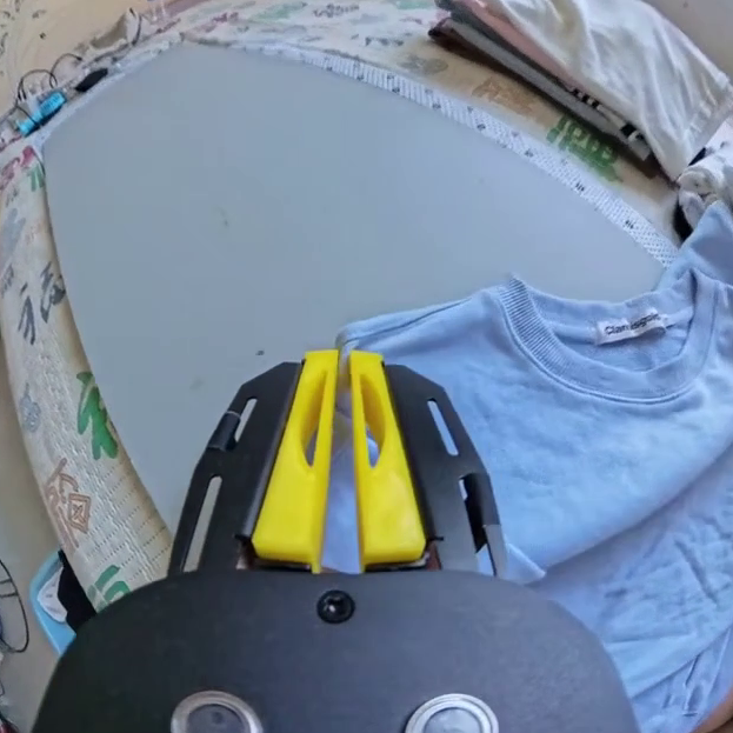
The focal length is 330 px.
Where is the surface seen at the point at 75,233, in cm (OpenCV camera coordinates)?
(-36.2, -16.2, 28.9)

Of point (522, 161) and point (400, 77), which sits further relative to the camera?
point (400, 77)

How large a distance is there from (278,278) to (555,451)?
23.5 centimetres

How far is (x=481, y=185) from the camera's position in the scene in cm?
26.5

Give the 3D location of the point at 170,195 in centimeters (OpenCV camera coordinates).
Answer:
(-21.2, -18.4, 28.9)

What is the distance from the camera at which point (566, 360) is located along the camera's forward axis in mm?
208

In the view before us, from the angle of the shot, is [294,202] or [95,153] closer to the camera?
[294,202]

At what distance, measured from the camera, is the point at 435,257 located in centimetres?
24.3

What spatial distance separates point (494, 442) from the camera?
201 millimetres

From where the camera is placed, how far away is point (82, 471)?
219mm

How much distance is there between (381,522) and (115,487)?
26.1cm

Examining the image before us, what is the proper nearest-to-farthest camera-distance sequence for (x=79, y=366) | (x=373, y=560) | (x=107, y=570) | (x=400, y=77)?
(x=373, y=560), (x=107, y=570), (x=79, y=366), (x=400, y=77)

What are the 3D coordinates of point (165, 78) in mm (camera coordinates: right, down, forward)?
(-393, -570, 417)

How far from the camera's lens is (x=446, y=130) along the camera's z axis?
0.29 metres

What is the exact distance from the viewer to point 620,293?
22.3 cm

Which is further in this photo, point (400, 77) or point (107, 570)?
point (400, 77)

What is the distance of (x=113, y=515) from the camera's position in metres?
0.20

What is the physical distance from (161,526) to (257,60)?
0.67 m

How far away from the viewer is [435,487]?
0.07m

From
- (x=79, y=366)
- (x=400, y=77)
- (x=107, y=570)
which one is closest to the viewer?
(x=107, y=570)

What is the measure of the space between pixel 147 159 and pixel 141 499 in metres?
0.41

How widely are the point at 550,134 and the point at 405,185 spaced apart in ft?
0.72

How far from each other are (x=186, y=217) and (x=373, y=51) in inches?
16.45
